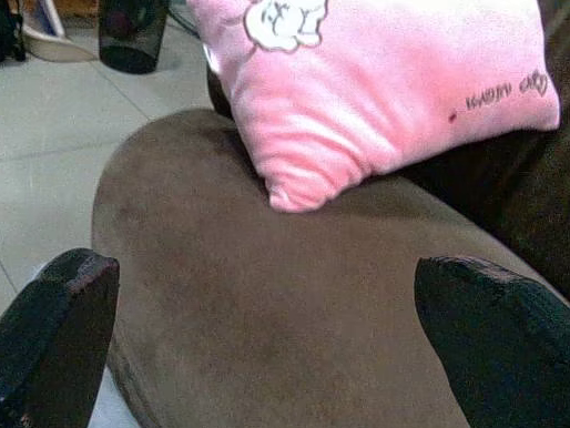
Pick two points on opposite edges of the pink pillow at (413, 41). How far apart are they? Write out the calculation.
Real span ≈ 34.8 cm
Edges: (231, 103), (536, 1)
Apparent span = √((536 - 231)² + (103 - 1)²) = 322 px
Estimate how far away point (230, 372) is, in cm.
32.8
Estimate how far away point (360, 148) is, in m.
0.436
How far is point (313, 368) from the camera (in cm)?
33.2
